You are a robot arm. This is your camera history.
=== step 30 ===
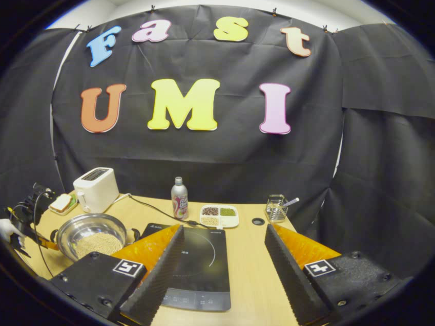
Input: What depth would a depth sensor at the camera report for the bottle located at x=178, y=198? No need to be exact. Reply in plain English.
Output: Roughly 0.59 meters.
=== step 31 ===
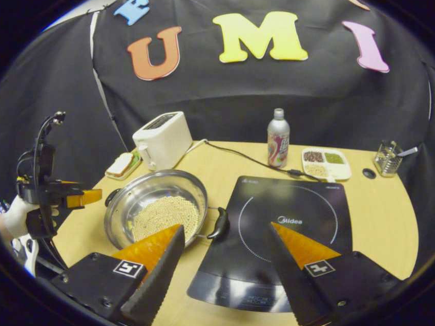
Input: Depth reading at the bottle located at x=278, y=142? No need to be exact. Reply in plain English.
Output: I'd estimate 0.43 meters.
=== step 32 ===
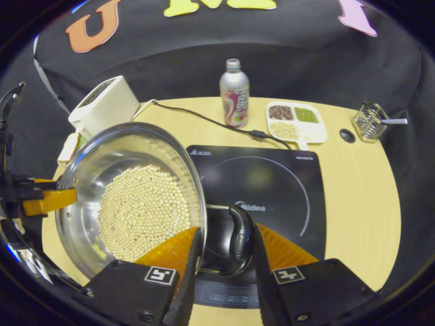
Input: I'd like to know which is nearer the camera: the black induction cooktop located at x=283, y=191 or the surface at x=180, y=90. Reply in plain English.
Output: Pretty sure it's the black induction cooktop located at x=283, y=191.
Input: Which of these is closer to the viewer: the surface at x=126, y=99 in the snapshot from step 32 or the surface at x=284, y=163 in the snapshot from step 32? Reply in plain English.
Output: The closer one is the surface at x=284, y=163 in the snapshot from step 32.
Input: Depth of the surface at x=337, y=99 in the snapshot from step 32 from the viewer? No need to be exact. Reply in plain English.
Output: Maybe 0.49 meters.
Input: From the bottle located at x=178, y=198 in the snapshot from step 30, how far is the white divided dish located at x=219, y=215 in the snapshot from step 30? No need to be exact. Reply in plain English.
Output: approx 0.19 meters
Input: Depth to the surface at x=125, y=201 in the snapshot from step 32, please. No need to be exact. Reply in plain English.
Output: Roughly 0.23 meters.
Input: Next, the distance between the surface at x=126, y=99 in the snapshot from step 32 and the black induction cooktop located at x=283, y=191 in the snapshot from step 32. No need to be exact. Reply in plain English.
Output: I'd say 0.54 meters.
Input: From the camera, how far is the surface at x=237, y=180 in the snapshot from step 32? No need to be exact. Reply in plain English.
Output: Its depth is about 0.29 meters.
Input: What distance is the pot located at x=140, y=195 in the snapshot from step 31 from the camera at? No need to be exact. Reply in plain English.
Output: 0.41 meters.
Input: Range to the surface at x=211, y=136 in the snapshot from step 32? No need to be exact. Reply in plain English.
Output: Estimated at 0.42 meters.
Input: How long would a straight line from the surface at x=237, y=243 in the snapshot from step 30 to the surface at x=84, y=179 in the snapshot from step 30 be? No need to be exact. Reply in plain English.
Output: Just about 0.67 meters.
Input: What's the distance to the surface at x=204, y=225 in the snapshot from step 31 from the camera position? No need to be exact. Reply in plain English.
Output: Roughly 0.36 meters from the viewpoint.
